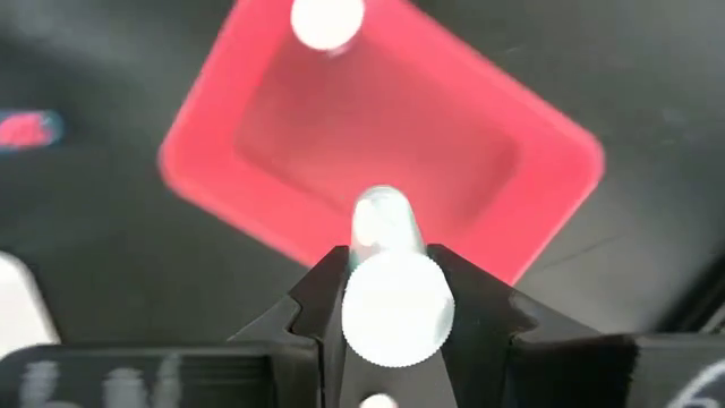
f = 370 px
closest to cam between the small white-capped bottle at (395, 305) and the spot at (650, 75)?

small white-capped bottle at (395, 305)

